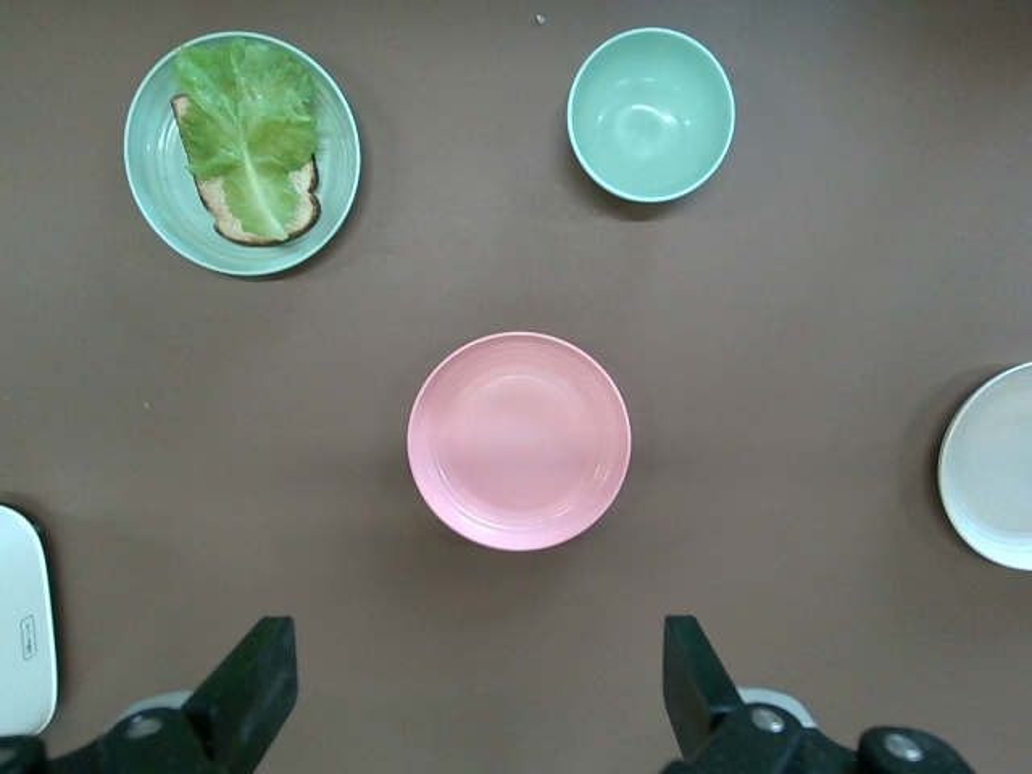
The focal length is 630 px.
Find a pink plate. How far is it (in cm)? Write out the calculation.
Position in the image: (518, 423)
Edge pixels: (408, 441), (629, 441)
Size in pixels = 629 − 408 = 221 px
True size ≈ 19.8 cm
Distance = focal length × true size ÷ size in pixels = 630 × 19.8 ÷ 221 = 56.4 cm
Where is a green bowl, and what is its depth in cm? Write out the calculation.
Position in the image: (650, 108)
Edge pixels: (568, 115), (734, 115)
Size in pixels = 734 − 568 = 166 px
True size ≈ 13.4 cm
Distance = focal length × true size ÷ size in pixels = 630 × 13.4 ÷ 166 = 50.9 cm
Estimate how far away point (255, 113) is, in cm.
50.9
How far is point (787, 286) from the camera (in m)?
0.563
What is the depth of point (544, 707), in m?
0.610
